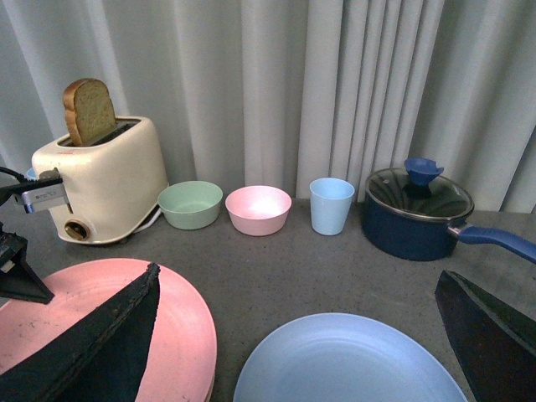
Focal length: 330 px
Q: What vertical jog, in the gripper's own frame, puts the fingertips in line with the blue plate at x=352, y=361? Report lengths in inches. Round it.
A: down by 10
Q: fingertips to the blue cup, forward component along the gripper's axis only? Report lengths in inches. Round it.
A: 15
Q: In the approach direction, what's the distance between the fingertips and the lidded pot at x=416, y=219? Report lengths in inches. Round it.
A: 13
